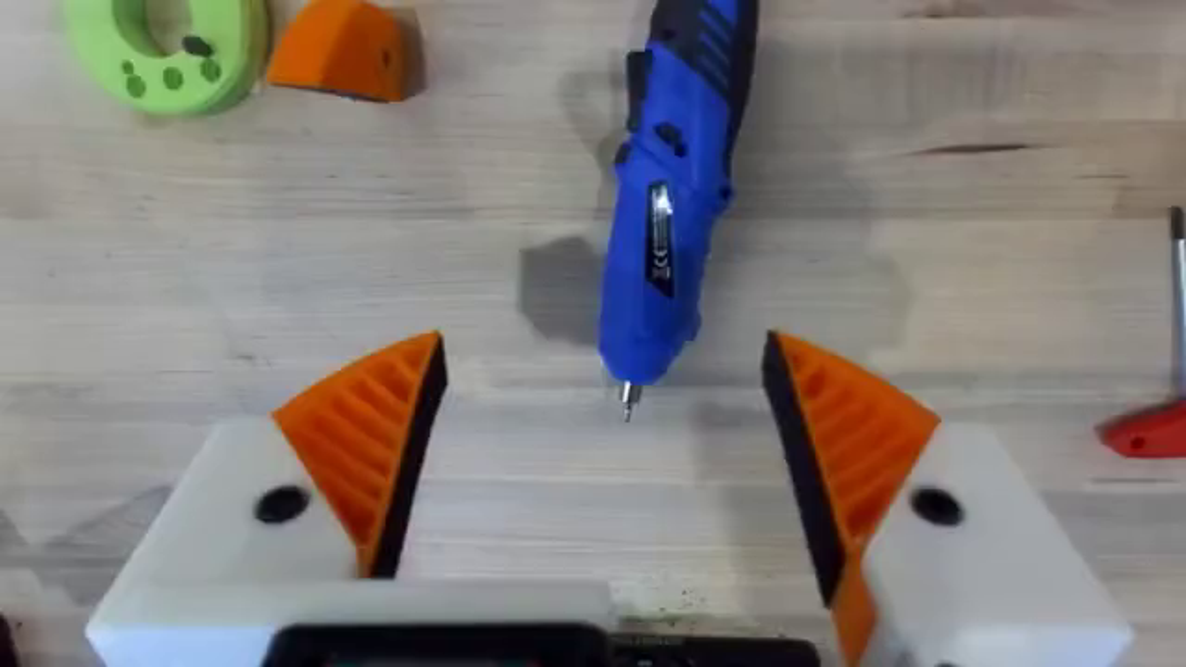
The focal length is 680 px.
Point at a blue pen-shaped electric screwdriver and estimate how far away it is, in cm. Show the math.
Position in the image: (690, 75)
Edge pixels: (618, 201), (721, 213)
Span in pixels = √((721 − 618)² + (213 − 201)²) = 104 px
Actual span ≈ 4.7 cm
Distance from the camera = focal length × actual span ÷ span in pixels = 680 × 4.7 ÷ 104 = 30.7 cm
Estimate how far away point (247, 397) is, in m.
0.376
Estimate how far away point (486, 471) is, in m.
0.381
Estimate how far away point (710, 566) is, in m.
0.389
